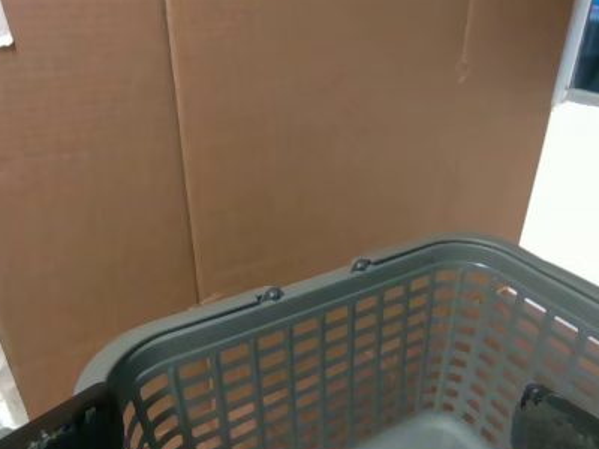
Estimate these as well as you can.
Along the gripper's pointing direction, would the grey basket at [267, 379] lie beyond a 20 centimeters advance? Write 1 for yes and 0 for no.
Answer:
1
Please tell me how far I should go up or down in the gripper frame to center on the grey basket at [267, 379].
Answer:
Go 0.240 meters down.
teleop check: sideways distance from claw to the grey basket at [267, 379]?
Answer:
For the grey basket at [267, 379]: 0.044 meters left.
